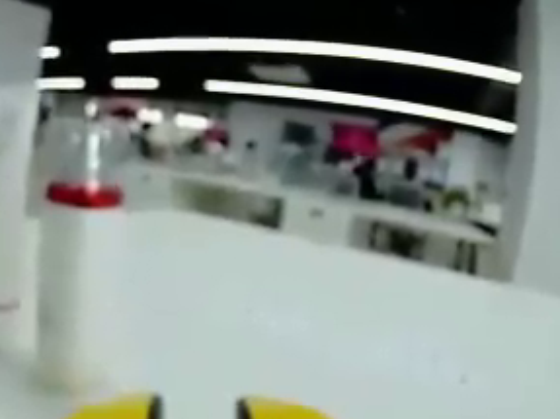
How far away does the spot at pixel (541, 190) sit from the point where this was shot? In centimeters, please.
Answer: 215.2cm
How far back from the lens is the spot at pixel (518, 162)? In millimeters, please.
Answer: 2494mm
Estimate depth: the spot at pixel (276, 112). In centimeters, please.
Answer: 505.4cm
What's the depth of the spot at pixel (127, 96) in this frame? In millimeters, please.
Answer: 4686mm
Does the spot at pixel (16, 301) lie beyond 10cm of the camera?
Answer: yes
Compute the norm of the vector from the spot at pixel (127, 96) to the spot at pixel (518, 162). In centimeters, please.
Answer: 424.5cm
